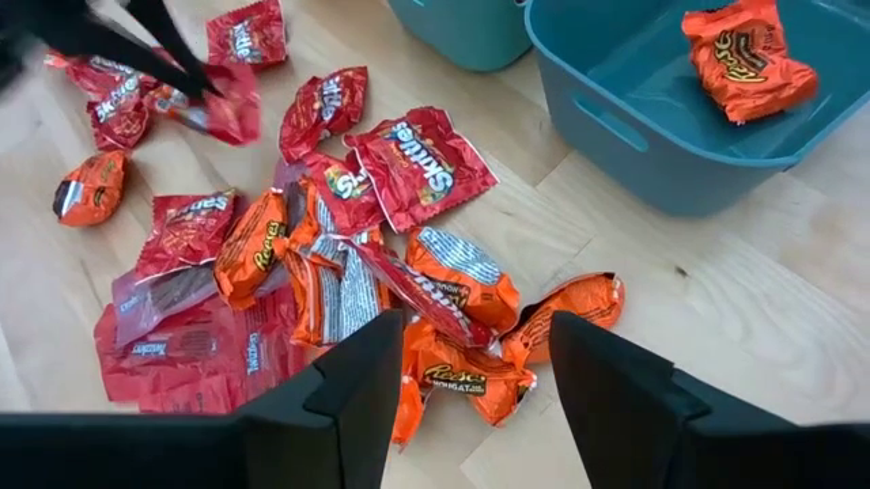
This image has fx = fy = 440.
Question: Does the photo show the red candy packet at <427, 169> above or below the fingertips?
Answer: above

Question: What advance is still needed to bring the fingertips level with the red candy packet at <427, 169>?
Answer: 17.2 cm

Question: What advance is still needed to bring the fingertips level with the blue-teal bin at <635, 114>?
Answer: 9.4 cm

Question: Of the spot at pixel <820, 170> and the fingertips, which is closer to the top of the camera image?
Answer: the spot at pixel <820, 170>

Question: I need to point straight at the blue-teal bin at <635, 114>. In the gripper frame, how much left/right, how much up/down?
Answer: 7.2 cm right, 4.3 cm up

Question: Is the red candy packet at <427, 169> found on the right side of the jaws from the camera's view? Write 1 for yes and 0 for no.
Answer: 0

